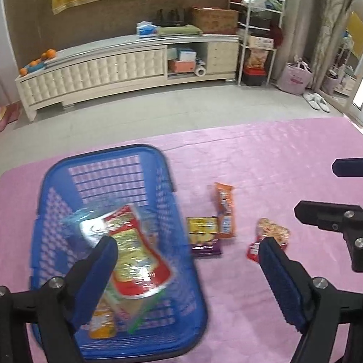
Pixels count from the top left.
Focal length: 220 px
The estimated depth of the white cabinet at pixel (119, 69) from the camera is 1.35 m.
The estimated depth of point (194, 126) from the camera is 1.29 m.
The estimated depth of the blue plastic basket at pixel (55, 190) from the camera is 0.29 m.
